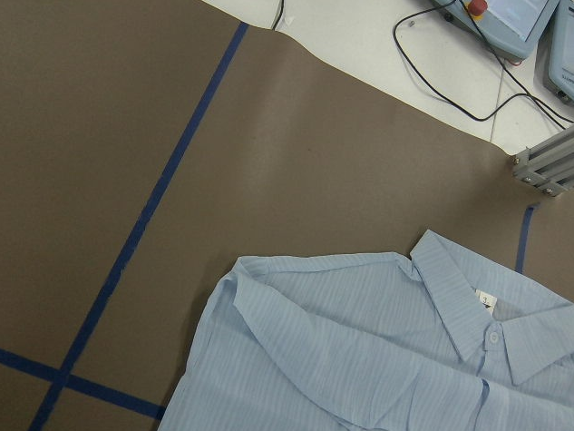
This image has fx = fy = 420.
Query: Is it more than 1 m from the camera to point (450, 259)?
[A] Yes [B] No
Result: B
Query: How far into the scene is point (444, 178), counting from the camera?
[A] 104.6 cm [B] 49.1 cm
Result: B
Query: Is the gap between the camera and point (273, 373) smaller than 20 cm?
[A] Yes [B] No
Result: B
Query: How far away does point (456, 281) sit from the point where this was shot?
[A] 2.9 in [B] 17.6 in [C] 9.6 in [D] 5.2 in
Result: B
